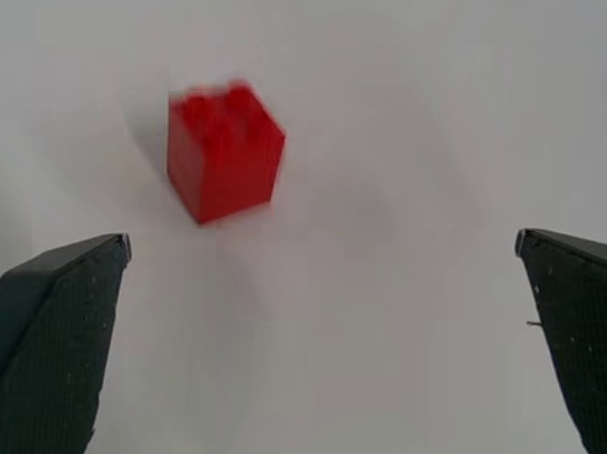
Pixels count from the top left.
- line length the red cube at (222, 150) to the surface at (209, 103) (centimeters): 1.8
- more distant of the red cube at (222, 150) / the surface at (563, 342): red cube at (222, 150)
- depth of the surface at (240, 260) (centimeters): 18.7
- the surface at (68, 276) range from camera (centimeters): 7.8
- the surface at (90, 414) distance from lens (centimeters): 8.4
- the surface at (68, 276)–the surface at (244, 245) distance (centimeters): 11.4
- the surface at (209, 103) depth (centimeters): 17.9
